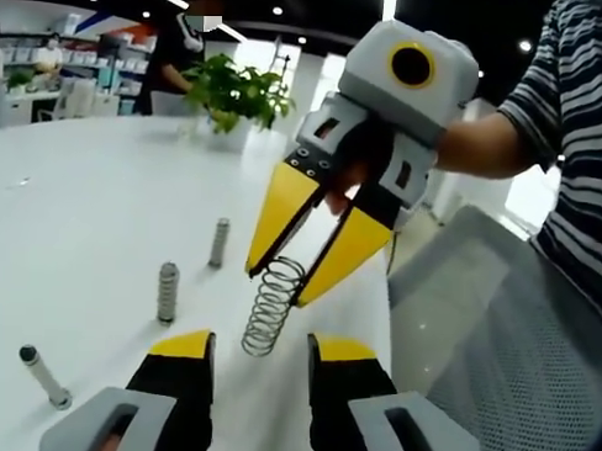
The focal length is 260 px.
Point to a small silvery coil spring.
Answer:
(272, 306)

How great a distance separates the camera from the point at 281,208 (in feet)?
0.33

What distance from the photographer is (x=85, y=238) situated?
0.732 feet

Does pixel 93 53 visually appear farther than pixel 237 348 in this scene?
Yes

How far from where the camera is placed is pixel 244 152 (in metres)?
0.88

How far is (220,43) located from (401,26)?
5893mm

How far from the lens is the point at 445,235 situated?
13.53 inches

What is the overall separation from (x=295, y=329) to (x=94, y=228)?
260 mm

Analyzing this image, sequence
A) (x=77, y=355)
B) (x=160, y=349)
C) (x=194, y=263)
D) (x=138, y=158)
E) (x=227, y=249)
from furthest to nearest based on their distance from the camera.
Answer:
(x=138, y=158)
(x=227, y=249)
(x=194, y=263)
(x=77, y=355)
(x=160, y=349)

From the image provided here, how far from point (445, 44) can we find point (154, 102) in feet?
4.83

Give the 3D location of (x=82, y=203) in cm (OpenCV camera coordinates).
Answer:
(-30.6, -2.7, 27.3)

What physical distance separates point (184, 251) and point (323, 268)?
0.23m

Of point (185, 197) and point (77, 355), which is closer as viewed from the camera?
point (77, 355)

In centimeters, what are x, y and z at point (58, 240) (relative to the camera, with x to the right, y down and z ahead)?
(-26.4, 2.2, 19.6)

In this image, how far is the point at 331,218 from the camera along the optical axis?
52.7cm

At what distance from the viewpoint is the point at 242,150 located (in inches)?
33.49

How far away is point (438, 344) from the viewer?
27.1cm

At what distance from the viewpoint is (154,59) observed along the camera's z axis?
1039 mm
